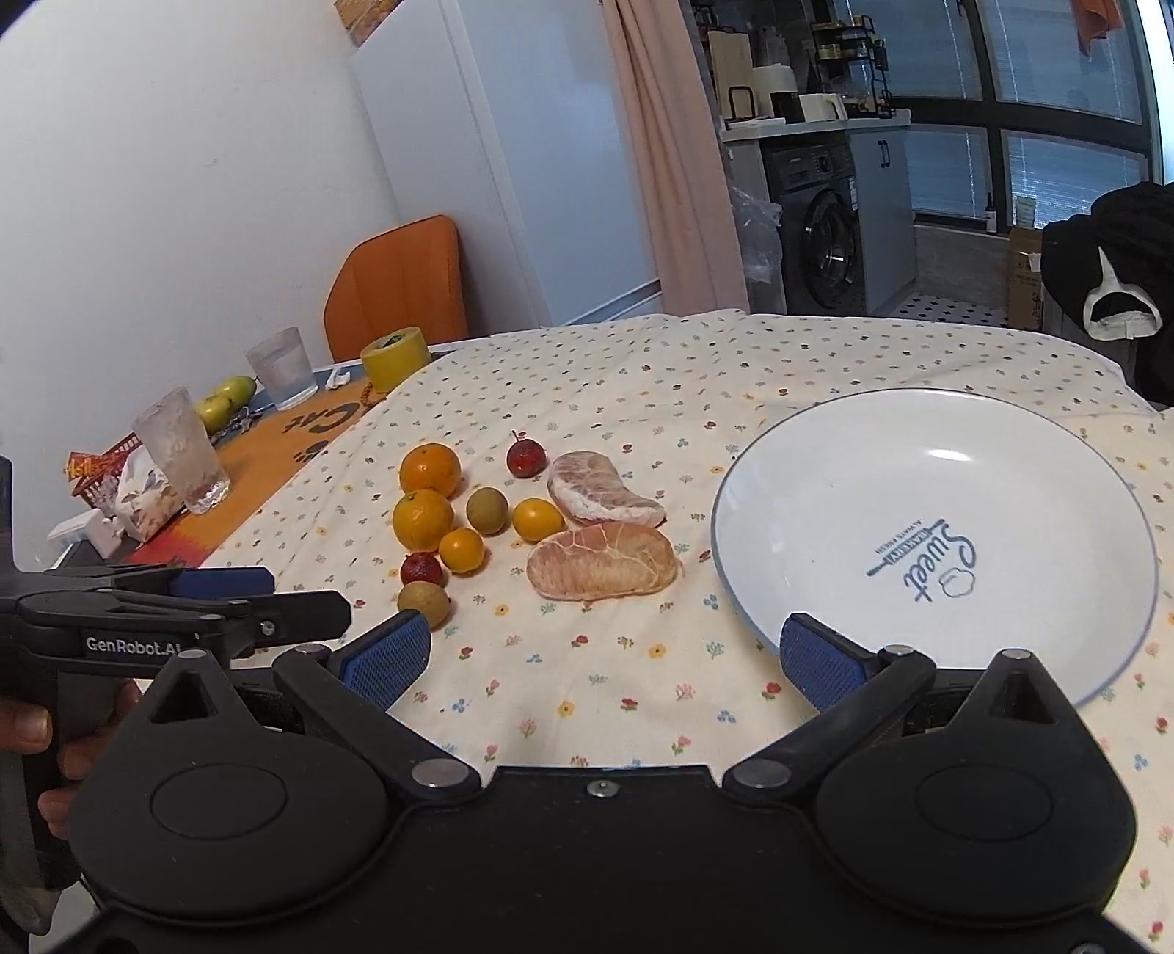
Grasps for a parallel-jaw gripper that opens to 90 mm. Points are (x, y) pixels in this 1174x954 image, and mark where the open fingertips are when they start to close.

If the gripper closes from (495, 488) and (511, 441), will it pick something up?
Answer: No

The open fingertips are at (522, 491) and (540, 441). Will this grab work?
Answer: Yes

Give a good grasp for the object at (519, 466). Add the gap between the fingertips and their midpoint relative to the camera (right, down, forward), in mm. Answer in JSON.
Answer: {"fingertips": [[500, 489], [559, 443]], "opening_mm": 57, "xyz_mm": [-48, -14, 364]}

